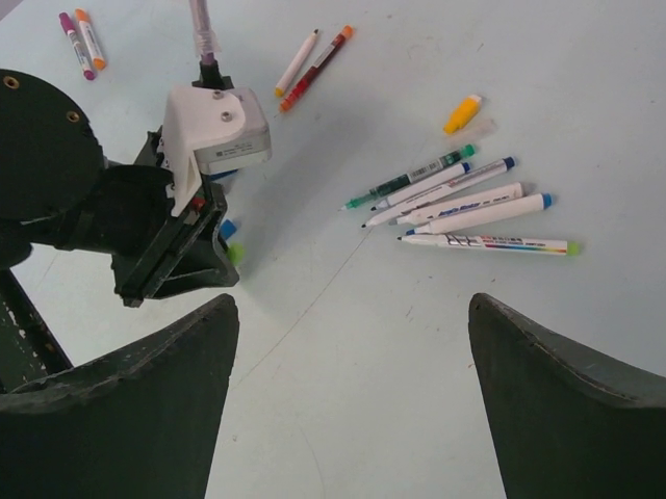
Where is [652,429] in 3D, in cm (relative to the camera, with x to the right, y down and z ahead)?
(4.0, 2.3, 5.4)

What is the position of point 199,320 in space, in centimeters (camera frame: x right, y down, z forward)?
(-3.5, 1.9, 11.8)

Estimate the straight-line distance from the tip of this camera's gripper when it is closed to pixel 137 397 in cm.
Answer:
7.8

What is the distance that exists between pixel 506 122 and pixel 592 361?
0.331 m

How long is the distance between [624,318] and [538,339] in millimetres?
251

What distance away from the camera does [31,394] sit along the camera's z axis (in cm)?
7.5

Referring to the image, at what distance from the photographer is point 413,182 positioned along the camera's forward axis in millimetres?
373

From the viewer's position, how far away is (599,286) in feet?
1.004

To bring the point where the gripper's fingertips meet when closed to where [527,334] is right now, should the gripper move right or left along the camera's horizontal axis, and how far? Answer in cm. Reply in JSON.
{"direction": "right", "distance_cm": 3.9}

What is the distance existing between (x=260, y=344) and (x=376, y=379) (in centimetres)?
9.9

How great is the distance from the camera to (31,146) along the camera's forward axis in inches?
6.88

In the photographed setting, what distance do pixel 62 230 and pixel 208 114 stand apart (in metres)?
0.100

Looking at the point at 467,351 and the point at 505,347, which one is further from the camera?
the point at 467,351

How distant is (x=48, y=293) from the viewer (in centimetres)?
45.4

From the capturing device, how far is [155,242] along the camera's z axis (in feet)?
0.894

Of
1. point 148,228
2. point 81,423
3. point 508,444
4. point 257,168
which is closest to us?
point 81,423

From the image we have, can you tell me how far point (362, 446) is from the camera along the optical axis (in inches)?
12.41

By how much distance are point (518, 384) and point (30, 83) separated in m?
0.199

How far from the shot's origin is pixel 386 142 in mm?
401

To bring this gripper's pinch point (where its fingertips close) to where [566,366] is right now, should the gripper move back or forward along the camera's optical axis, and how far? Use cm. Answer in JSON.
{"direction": "back", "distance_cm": 6.7}

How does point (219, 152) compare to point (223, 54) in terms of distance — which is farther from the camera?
point (223, 54)

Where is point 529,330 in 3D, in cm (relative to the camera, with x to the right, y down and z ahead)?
(4.7, 1.9, 10.4)

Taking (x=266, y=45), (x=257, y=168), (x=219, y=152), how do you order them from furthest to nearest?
(x=266, y=45) → (x=257, y=168) → (x=219, y=152)

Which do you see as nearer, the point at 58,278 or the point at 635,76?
the point at 635,76

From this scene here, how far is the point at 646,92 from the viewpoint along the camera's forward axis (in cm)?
34.6

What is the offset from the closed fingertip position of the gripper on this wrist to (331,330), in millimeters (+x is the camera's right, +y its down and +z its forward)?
(-7, 45, 204)

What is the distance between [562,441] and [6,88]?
0.209 metres
